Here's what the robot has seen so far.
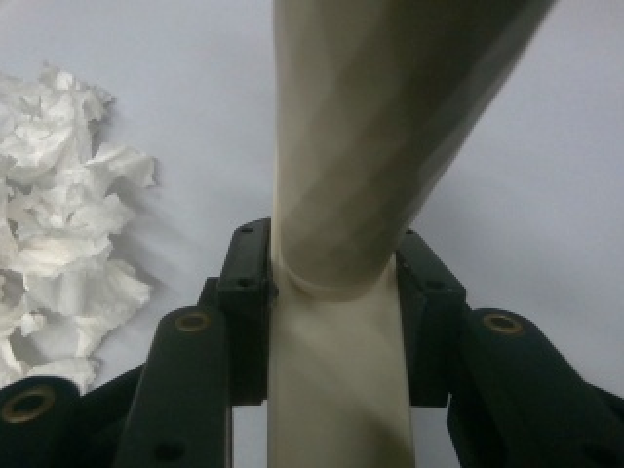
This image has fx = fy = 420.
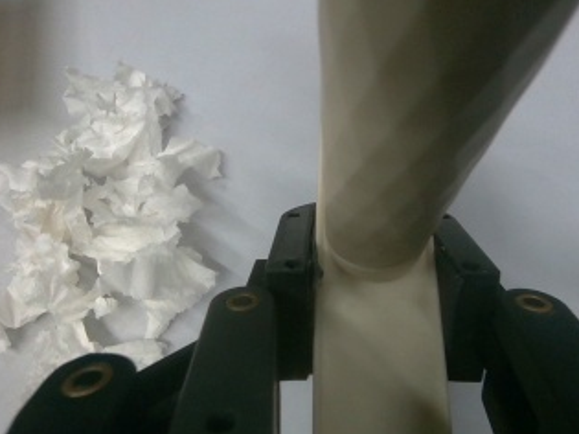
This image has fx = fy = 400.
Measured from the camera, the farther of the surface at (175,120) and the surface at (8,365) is the surface at (175,120).
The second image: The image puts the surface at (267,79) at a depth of 0.23 m.
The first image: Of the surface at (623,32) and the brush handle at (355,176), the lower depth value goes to the brush handle at (355,176).
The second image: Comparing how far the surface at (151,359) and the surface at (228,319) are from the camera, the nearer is the surface at (228,319).
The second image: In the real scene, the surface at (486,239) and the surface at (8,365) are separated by 0.22 m, point to point.
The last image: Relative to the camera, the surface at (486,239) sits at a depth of 0.17 m.
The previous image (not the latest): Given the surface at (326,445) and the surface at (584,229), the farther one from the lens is the surface at (584,229).
